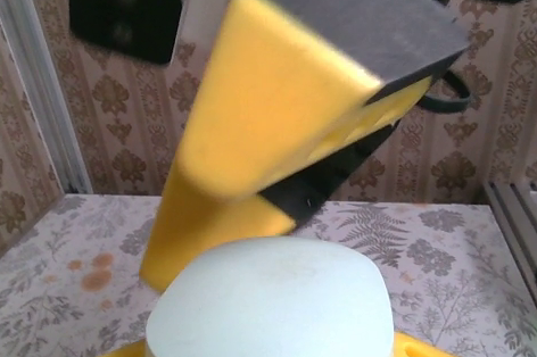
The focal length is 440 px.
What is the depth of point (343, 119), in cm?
8.5
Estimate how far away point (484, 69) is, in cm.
61.8
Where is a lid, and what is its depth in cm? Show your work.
Position in the image: (271, 333)
Endpoints: (147, 344), (391, 344)
Span in the image = 391 - 147 = 244 px
True span ≈ 3.5 cm
Distance = focal length · true span / span in the image = 440 · 3.5 / 244 = 6.3 cm
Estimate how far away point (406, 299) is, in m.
0.509
